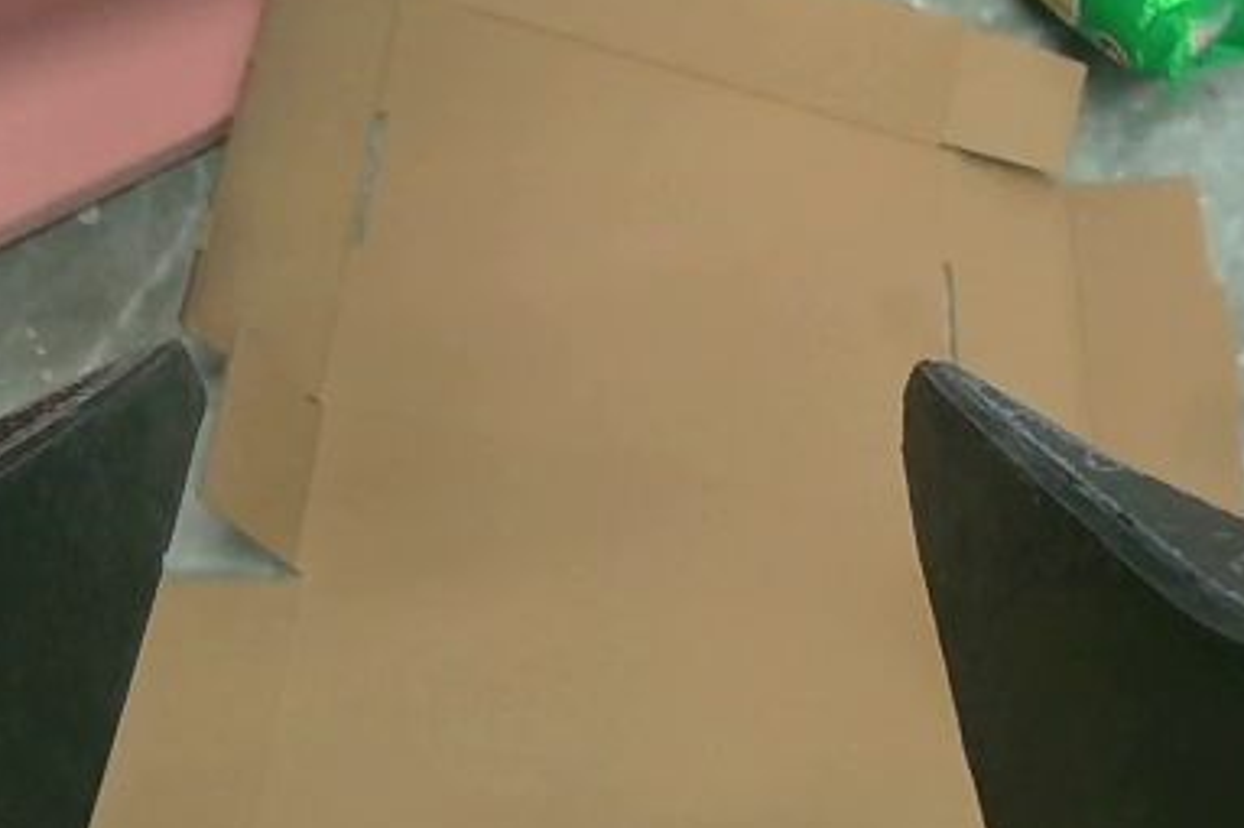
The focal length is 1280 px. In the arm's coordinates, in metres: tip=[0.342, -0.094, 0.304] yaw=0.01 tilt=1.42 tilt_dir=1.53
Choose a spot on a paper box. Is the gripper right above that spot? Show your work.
Paper box: at (609, 209)
Where the gripper would land: (246, 737)
Gap right in the image ≈ 0.112 m
Gap up in the image ≈ 0.208 m
Image right, in the arm's axes = (cos(yaw), sin(yaw)) = (cos(0.01), sin(0.01)) = (1.000, 0.010)
Image up, in the arm's axes = (-sin(yaw), cos(yaw)) = (-0.010, 1.000)
Move = gap right * image right + gap up * image up = 0.112 * (1.000, 0.010) + 0.208 * (-0.010, 1.000) = (0.110, 0.209) m
New position = tip + move = (0.342, -0.094) + (0.110, 0.209) = (0.452, 0.115) m
Distance to move = sqrt(0.110^2 + 0.209^2) = 0.236 m
Lined up (within 0.02 m)? 0.236 >= 0.02, so no
